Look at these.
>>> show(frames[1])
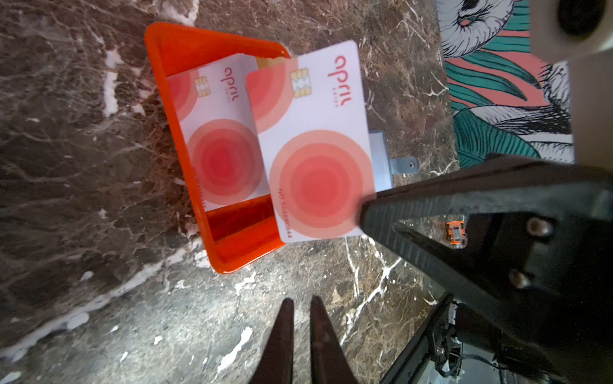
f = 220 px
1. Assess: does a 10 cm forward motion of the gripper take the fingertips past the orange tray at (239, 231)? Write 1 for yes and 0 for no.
1
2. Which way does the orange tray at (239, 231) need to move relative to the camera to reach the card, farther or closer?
Closer.
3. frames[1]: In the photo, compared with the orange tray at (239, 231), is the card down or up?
Up.
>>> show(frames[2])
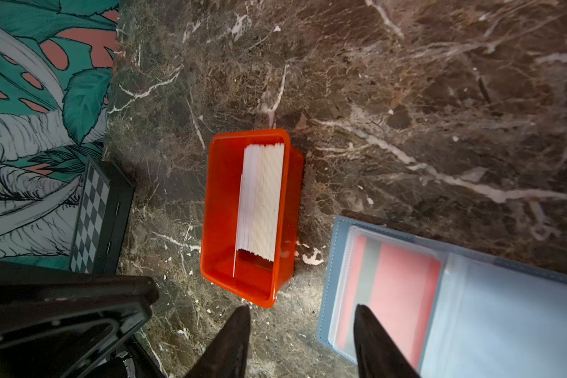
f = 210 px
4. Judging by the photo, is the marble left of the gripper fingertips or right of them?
Right.
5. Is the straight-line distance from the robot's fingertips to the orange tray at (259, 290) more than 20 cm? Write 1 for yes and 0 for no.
0
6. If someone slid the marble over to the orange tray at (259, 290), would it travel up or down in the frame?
Down.
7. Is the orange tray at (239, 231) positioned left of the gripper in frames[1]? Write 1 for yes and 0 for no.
1
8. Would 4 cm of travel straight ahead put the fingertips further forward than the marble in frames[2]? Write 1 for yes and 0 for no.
0
